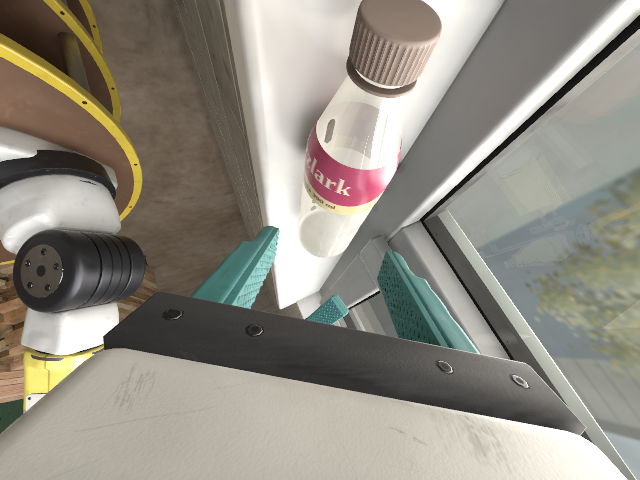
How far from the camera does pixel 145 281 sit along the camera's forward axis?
2.376 meters

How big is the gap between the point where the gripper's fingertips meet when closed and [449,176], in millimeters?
125

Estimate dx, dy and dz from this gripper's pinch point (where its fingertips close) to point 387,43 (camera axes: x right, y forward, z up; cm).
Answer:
(1.6, -9.8, 7.7)

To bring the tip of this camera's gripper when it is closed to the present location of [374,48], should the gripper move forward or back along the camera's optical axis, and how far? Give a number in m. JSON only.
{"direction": "back", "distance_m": 0.094}

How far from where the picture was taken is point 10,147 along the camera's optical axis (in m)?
0.360

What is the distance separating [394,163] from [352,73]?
5.3 centimetres

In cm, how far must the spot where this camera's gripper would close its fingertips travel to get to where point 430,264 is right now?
16.5

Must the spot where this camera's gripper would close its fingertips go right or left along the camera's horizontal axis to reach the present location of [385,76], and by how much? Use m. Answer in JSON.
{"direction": "right", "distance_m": 0.018}

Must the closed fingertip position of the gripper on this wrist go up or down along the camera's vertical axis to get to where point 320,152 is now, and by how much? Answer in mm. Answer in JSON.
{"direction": "up", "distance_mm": 57}

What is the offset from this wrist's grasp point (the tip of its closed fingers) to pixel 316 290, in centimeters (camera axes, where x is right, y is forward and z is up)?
(-1.9, 68.6, -16.0)

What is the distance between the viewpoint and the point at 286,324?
0.231 ft

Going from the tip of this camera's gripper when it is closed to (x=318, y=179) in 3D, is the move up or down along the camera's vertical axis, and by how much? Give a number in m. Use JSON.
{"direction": "up", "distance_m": 0.045}

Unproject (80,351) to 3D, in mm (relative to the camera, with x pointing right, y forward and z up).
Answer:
(-365, 394, -170)

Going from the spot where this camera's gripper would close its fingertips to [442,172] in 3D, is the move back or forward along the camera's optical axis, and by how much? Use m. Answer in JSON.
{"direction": "forward", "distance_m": 0.037}

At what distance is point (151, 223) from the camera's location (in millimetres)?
2148

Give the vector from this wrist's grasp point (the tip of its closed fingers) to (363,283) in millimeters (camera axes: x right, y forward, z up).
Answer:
(65, 240, -61)

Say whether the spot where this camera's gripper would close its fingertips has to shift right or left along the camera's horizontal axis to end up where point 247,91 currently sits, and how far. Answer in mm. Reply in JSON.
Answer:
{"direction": "left", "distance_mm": 43}

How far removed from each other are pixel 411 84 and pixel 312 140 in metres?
0.056

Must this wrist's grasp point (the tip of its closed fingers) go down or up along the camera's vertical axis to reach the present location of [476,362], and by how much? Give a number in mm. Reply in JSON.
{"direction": "down", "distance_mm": 24}

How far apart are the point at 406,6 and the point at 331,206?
98mm
